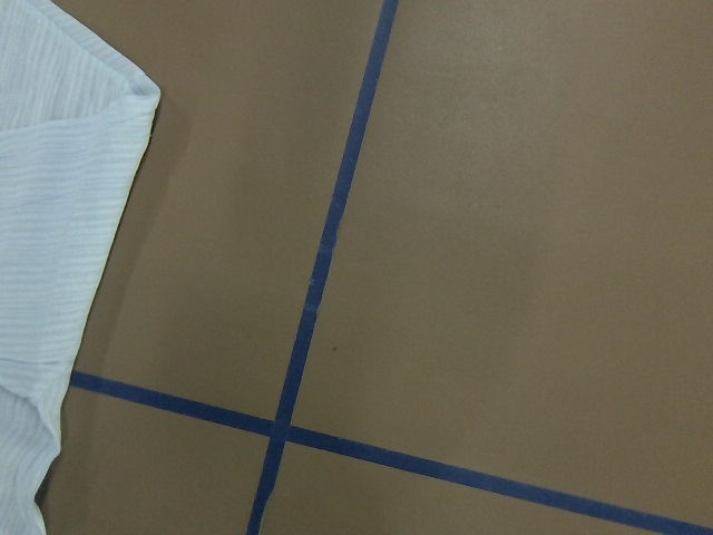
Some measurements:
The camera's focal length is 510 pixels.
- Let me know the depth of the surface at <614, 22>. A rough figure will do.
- 34 centimetres
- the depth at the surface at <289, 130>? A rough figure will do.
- 34 centimetres
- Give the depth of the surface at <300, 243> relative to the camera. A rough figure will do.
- 33 centimetres
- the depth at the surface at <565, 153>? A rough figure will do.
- 33 centimetres
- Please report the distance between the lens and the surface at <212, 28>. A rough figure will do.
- 34 centimetres
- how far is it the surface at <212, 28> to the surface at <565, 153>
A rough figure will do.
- 25 centimetres
